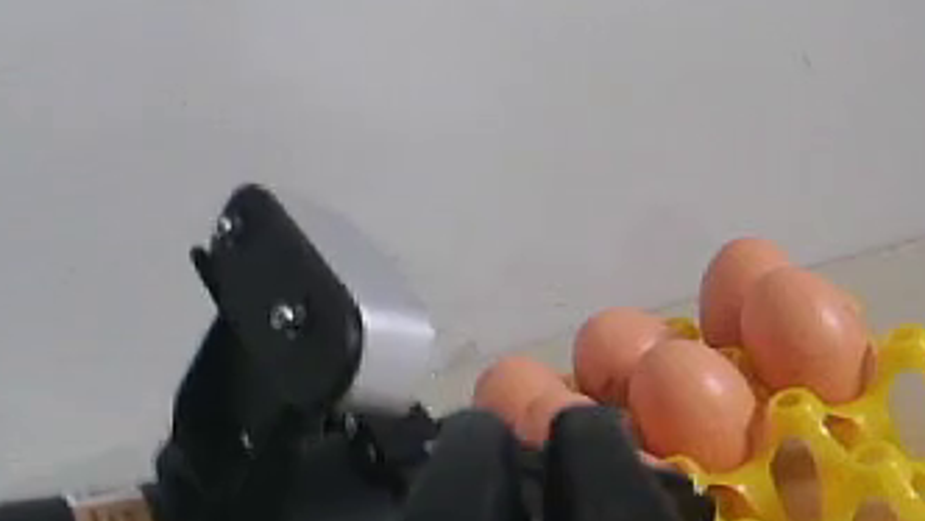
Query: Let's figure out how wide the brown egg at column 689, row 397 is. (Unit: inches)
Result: About 1.6 inches across.
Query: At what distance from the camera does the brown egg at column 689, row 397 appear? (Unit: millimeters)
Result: That's 441 millimeters.
